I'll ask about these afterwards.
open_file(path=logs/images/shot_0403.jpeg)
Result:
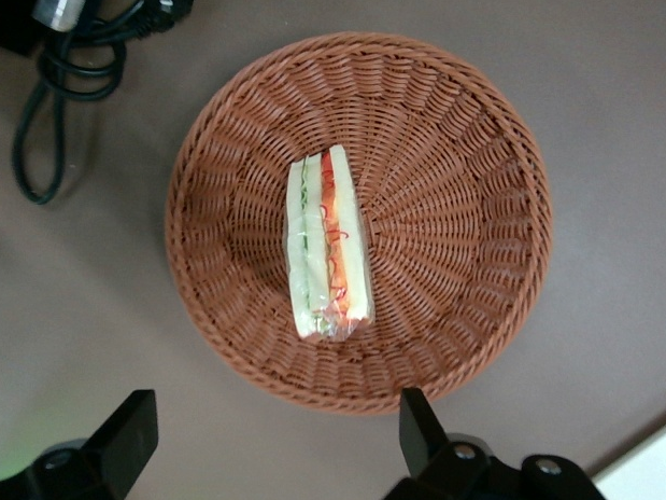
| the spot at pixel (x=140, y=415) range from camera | 13.2cm. |
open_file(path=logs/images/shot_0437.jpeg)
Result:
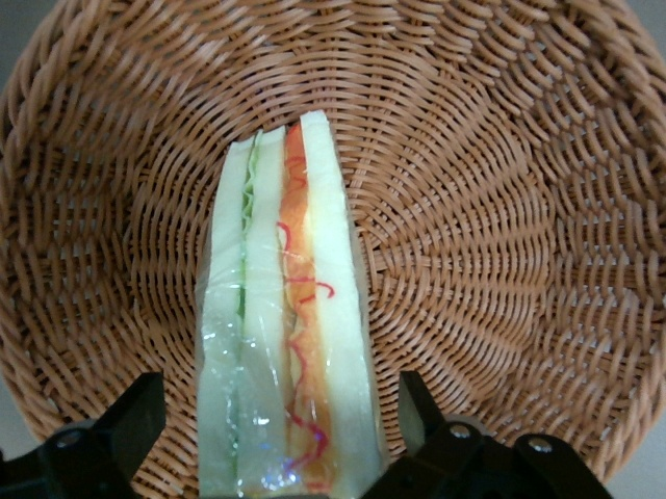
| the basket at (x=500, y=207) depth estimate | 19.5cm. |
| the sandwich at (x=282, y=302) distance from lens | 12.4cm. |
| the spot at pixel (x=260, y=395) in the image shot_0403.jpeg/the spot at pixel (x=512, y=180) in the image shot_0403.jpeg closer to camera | The spot at pixel (x=512, y=180) in the image shot_0403.jpeg. |
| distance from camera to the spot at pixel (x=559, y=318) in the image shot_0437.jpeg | 20.3cm. |
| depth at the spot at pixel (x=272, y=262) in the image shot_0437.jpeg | 13.4cm. |
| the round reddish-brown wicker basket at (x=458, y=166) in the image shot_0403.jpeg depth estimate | 34.3cm. |
